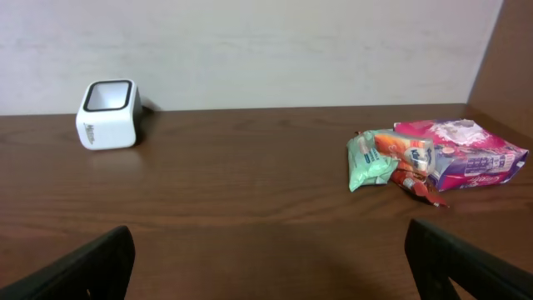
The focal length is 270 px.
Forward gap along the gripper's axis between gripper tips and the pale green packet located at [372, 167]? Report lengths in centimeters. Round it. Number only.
26
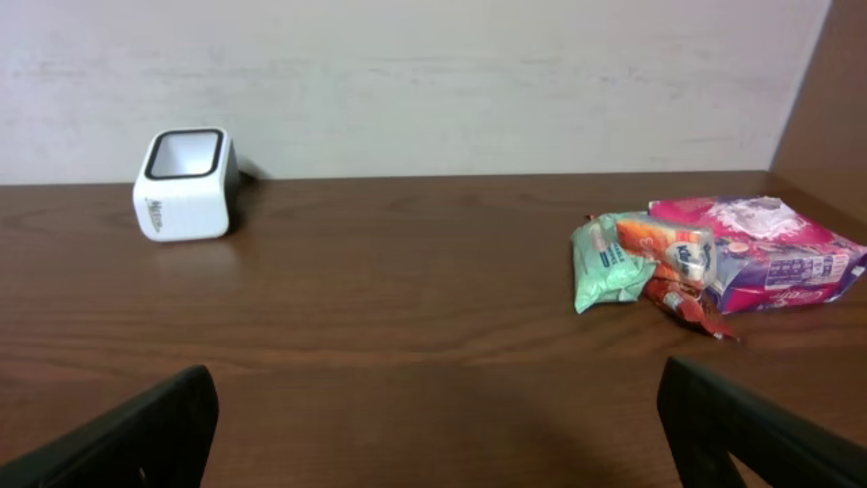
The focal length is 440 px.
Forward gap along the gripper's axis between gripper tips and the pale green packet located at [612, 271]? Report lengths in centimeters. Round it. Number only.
26
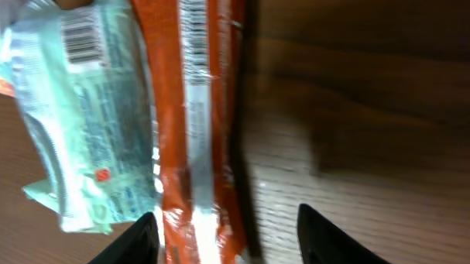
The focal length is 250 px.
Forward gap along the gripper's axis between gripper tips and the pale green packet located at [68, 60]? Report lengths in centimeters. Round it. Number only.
3
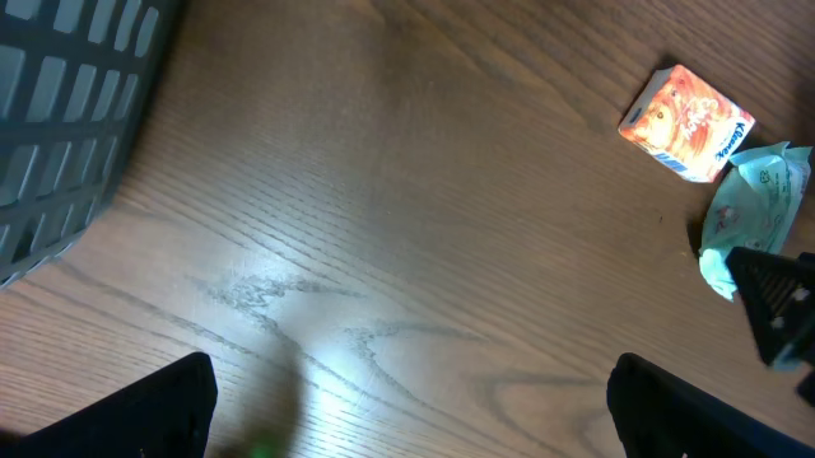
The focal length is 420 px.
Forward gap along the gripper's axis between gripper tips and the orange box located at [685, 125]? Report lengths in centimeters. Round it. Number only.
21
